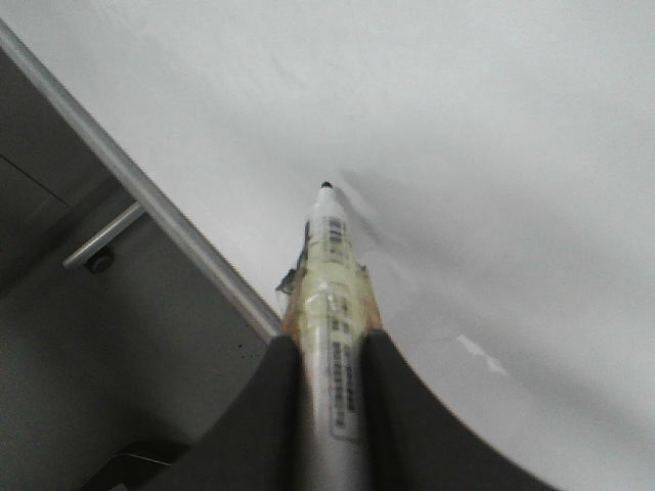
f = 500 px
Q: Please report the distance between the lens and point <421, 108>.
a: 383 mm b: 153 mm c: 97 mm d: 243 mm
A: b
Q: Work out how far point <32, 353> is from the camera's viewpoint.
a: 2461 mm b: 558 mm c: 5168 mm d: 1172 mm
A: d
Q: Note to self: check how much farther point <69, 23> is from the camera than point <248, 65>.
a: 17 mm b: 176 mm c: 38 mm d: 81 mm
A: d
